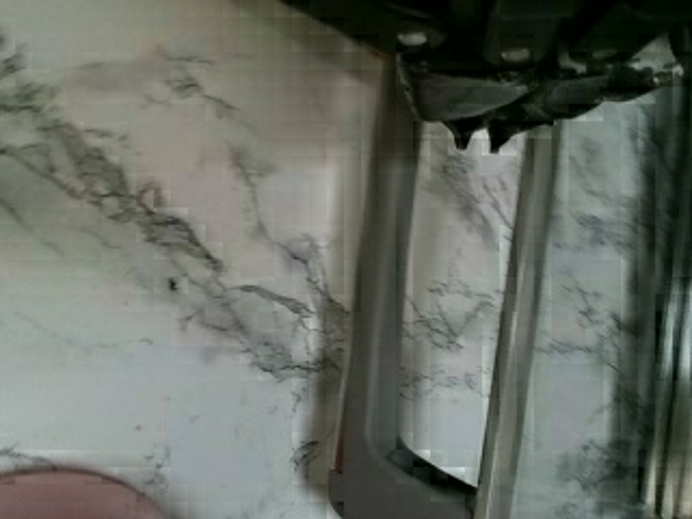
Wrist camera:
Operator: Given the spot at pixel x=96, y=27 and the spot at pixel x=260, y=394, return the one closer to the camera.
(a) the spot at pixel x=260, y=394
(b) the spot at pixel x=96, y=27
Robot: (b) the spot at pixel x=96, y=27
Operator: Given the spot at pixel x=124, y=154 and the spot at pixel x=314, y=494, return the one closer to the camera.
(a) the spot at pixel x=314, y=494
(b) the spot at pixel x=124, y=154
Robot: (b) the spot at pixel x=124, y=154
Operator: Are the camera and the spot at pixel x=247, y=290 separated by more than 100 millimeters?
(a) No
(b) Yes
Robot: (b) Yes
Operator: distance the spot at pixel x=314, y=494 and the spot at pixel x=124, y=154
(a) 68 millimeters
(b) 144 millimeters
Robot: (b) 144 millimeters
Operator: Say the depth of the spot at pixel x=208, y=290.
(a) 133 millimeters
(b) 234 millimeters
(c) 76 millimeters
Robot: (b) 234 millimeters
Operator: I want to know how far the spot at pixel x=260, y=394 is from the spot at pixel x=247, y=290.
(a) 16 millimeters
(b) 39 millimeters
(c) 10 millimeters
(d) 25 millimeters
Robot: (b) 39 millimeters
